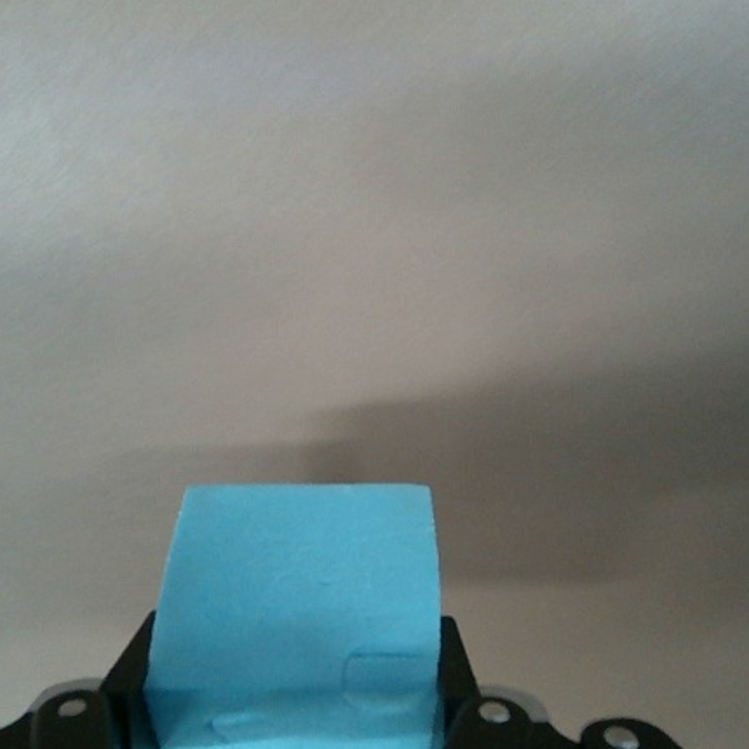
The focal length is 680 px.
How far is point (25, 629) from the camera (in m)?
0.266
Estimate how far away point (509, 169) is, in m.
0.188
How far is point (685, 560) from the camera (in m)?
0.235
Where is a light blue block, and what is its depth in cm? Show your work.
Location: (293, 664)
Endpoints: (152, 653), (438, 653)
Span in pixels = 438 − 152 = 286 px
Real span ≈ 5.4 cm
Distance from the camera = focal length × real span / span in pixels = 680 × 5.4 / 286 = 12.8 cm
